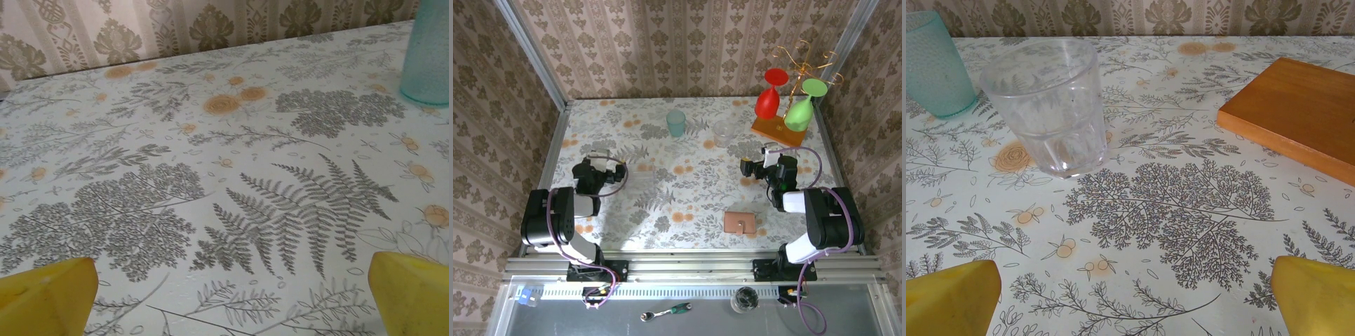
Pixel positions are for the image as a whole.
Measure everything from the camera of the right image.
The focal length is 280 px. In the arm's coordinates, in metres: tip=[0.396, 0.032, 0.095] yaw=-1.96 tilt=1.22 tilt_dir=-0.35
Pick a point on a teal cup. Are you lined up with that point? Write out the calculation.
Teal cup: at (934, 63)
Where the gripper would land if lowered straight down: (1152, 334)
Offset right in the picture ≈ -0.203 m
Offset up in the picture ≈ 0.232 m
Picture right, in the arm's axes = (cos(yaw), sin(yaw)) = (cos(-1.96), sin(-1.96)) = (-0.379, -0.925)
Picture up, in the arm's axes = (-sin(yaw), cos(yaw)) = (0.925, -0.379)
Move = offset right · picture right + offset up · picture up = -0.203 · (-0.379, -0.925) + 0.232 · (0.925, -0.379) = (0.292, 0.100) m
Goal = tip + move = (0.396, 0.032) + (0.292, 0.100) = (0.688, 0.132) m
Length of the move = √(0.292² + 0.100²) = 0.309 m
Lined up (within 0.02 m)? 0.309 ≥ 0.02, so no
